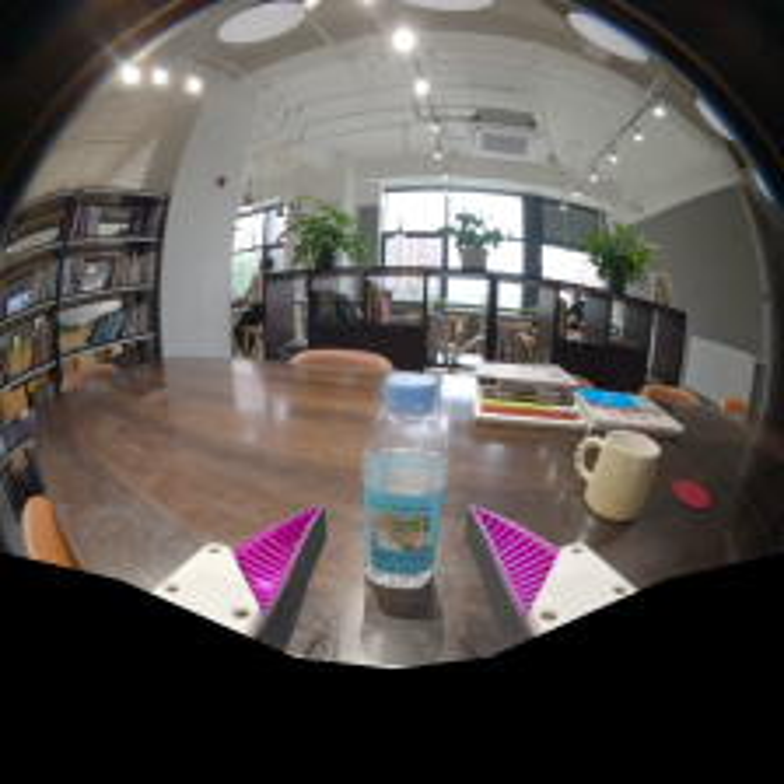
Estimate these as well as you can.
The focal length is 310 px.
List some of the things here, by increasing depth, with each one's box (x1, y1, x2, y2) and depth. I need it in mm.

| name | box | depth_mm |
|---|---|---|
| clear plastic water bottle | [364, 371, 448, 588] | 183 |
| beige ceramic mug | [574, 430, 662, 522] | 257 |
| book | [574, 388, 686, 438] | 532 |
| book | [476, 360, 578, 392] | 637 |
| book | [581, 388, 640, 410] | 655 |
| orange chair | [290, 350, 396, 374] | 1057 |
| green potted plant | [581, 224, 658, 294] | 1373 |
| green potted plant | [276, 196, 368, 270] | 1737 |
| green potted plant | [438, 214, 504, 270] | 1741 |

